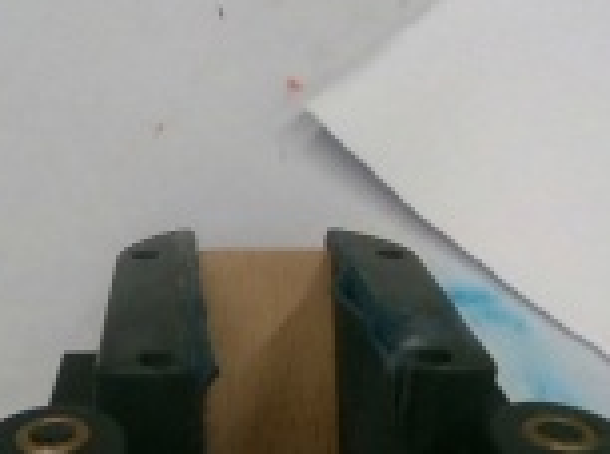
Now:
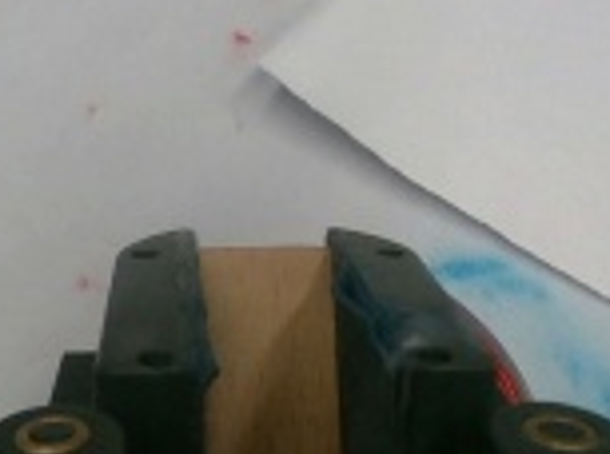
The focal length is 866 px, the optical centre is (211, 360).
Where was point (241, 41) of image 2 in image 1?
[293, 87]
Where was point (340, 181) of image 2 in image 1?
[362, 211]
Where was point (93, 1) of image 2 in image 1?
[173, 40]
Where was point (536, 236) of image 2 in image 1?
[523, 277]
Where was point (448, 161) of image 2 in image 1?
[456, 205]
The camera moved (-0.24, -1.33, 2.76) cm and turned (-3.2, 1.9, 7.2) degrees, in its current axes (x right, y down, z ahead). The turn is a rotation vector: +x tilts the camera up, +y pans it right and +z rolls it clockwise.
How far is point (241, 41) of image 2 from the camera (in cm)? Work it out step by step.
Match in image 1: (293, 87)
Lens distortion: small
Without the rotation = (293, 87) rotated by (3.2, -1.9, -7.2) degrees = (227, 27)
Parallax in x = 227 - 241 = -14 px
Pixels from centre = 227 - 211 = 16 px
Depth = (focal length * move right - pixels from centre * move ahead) / parallax = (866 * (-0.24) - 16 * 2.76) / (-14) = (-207.84 - 44.16) / (-14) = -252 / (-14) = 18.0 cm
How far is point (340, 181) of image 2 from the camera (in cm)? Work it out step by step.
Match in image 1: (362, 211)
Lens distortion: small
Without the rotation = (362, 211) rotated by (3.2, -1.9, -7.2) degrees = (311, 145)
Parallax in y = 145 - 181 = -36 px
Pixels from centre = 145 - 360 = -215 px
Depth = (focal length * move down - pixels from centre * move ahead) / parallax = (866 * (-1.33) - (-215) * 2.76) / (-36) = (-1151.78 - (-593.4)) / (-36) = -558.38 / (-36) = 15.5 cm
